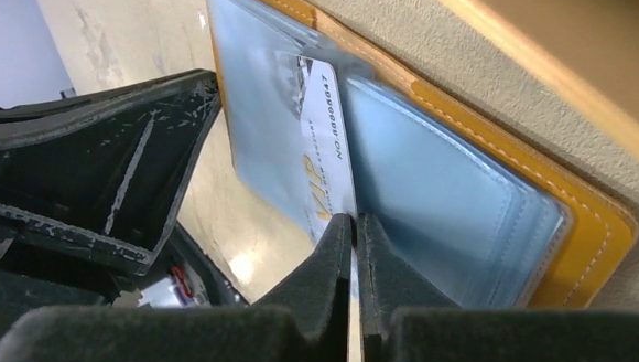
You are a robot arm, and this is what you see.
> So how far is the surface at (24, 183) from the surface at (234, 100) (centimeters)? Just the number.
7.7
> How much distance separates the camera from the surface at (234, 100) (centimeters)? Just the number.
19.1
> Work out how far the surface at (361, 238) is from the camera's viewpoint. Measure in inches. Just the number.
4.8
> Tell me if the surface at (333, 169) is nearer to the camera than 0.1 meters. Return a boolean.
false
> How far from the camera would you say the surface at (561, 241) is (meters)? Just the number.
0.097
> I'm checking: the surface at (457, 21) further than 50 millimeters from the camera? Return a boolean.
true
